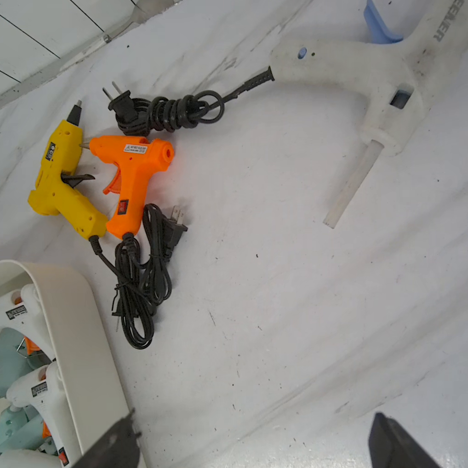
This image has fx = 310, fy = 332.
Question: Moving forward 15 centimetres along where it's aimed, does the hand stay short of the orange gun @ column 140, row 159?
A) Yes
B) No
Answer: A

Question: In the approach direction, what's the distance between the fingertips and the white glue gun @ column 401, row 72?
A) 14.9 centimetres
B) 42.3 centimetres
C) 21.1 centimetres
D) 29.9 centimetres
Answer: C

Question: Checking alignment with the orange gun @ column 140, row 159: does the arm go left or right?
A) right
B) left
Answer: B

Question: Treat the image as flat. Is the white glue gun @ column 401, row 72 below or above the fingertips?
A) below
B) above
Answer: B

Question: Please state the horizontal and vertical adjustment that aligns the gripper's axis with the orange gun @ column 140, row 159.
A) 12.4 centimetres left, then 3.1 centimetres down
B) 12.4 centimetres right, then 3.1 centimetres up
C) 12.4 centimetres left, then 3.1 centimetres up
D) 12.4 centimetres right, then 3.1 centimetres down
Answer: C

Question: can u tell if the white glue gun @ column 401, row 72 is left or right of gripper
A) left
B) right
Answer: B

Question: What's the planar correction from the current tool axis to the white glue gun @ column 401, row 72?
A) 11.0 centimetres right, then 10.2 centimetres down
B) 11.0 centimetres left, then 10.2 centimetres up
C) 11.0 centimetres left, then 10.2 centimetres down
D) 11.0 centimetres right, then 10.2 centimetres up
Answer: D

